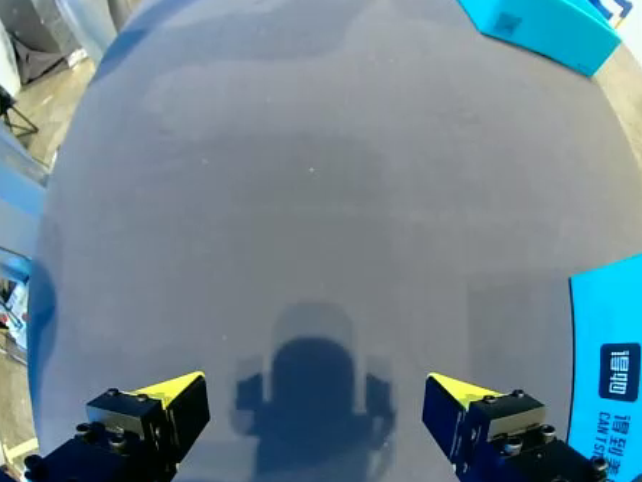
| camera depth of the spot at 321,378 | 22.9 centimetres |
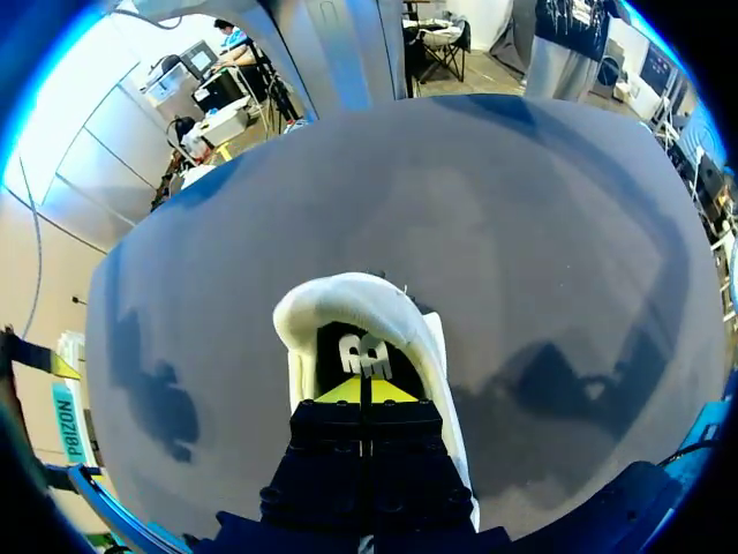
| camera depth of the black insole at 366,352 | 9.5 centimetres |
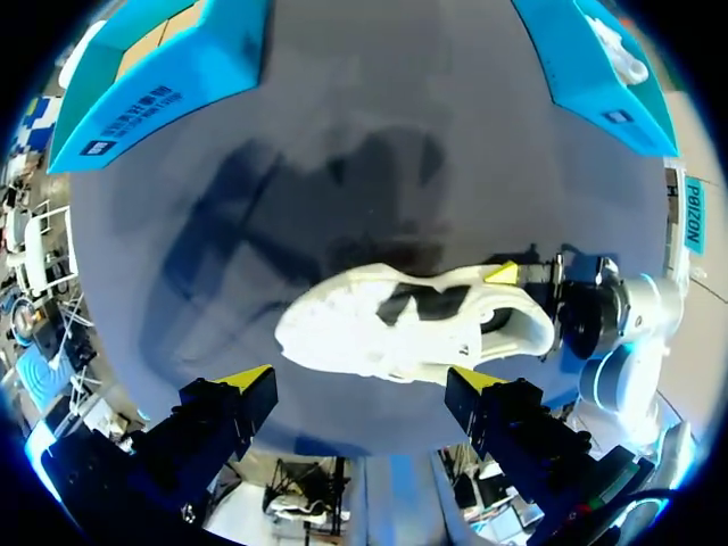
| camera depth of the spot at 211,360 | 31.6 centimetres |
